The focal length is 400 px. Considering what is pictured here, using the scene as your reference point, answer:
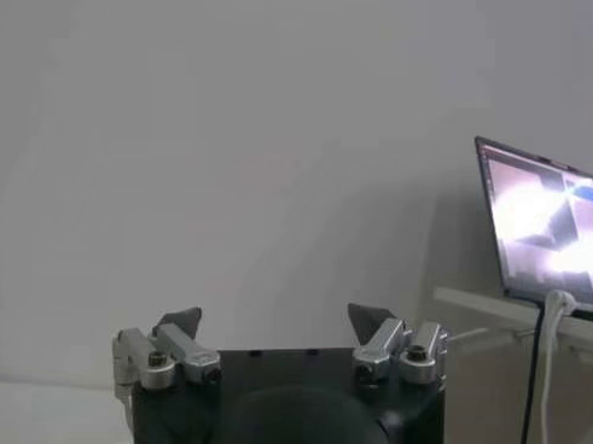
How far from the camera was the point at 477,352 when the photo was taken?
569 millimetres

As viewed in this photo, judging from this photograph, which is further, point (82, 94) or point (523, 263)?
point (523, 263)

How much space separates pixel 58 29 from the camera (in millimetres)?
504

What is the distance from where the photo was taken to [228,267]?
1.957 feet

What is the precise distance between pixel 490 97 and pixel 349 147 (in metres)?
0.34

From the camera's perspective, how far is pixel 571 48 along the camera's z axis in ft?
2.94

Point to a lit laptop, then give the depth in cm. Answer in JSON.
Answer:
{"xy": [565, 228], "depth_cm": 68.9}

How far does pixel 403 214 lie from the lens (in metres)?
0.72

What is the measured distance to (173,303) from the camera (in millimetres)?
561

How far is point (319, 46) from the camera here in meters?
0.66

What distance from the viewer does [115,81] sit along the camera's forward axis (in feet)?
1.74

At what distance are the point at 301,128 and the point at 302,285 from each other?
252mm

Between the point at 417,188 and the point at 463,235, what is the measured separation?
138 mm

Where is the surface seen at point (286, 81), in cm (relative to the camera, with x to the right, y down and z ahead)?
(-1.6, -22.1, 63.1)

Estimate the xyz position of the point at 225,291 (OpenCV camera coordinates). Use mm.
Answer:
(-108, 105, 594)

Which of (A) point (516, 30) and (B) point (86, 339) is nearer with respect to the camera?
(B) point (86, 339)

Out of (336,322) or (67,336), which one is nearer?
(67,336)

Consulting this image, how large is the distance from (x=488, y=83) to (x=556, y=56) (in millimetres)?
204
